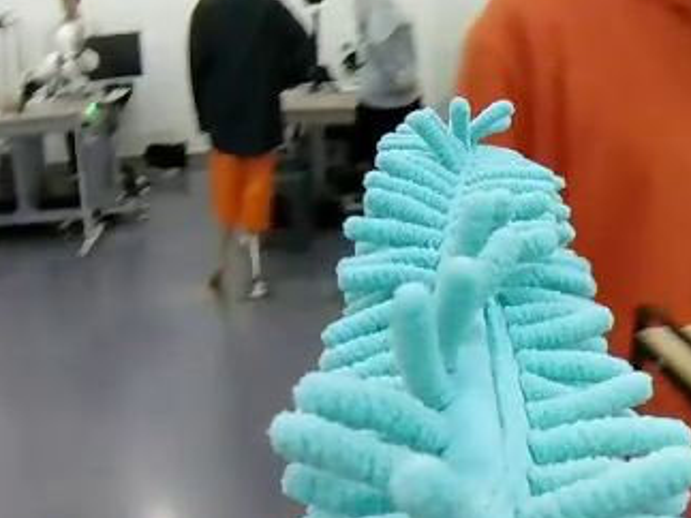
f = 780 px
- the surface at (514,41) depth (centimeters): 70.7
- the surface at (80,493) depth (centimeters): 225.7
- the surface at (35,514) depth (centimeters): 213.9
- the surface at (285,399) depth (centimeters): 279.4
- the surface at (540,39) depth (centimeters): 69.7
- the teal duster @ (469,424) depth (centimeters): 10.3
